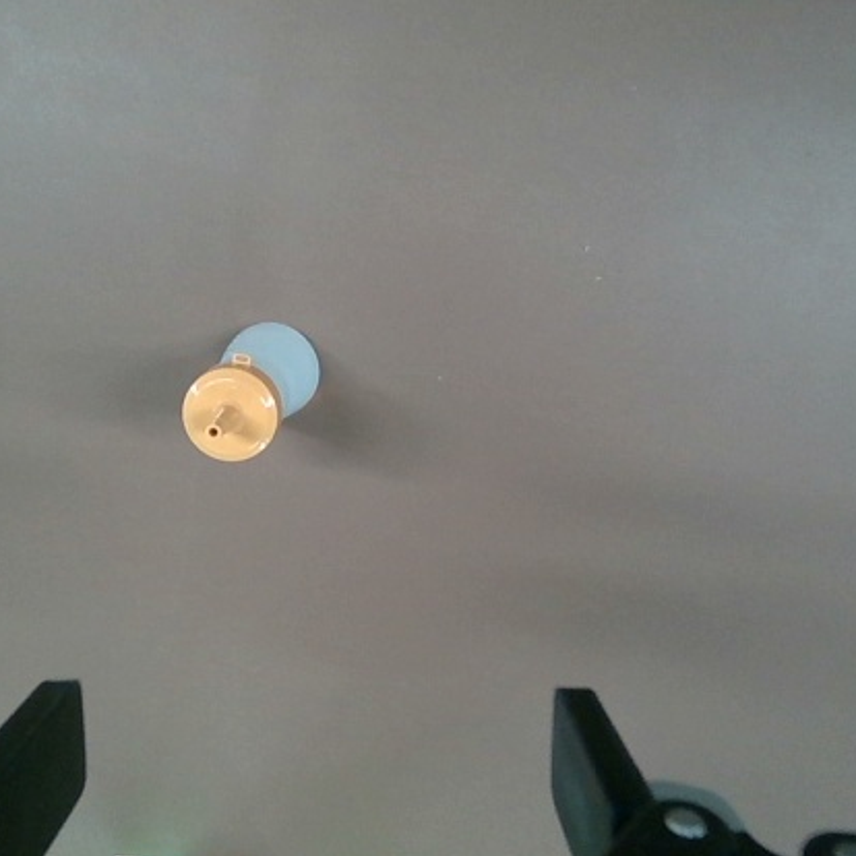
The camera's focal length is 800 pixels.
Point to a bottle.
249,400
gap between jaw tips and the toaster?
I don't see a toaster.
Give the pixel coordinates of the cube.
I don't see any cube in this image.
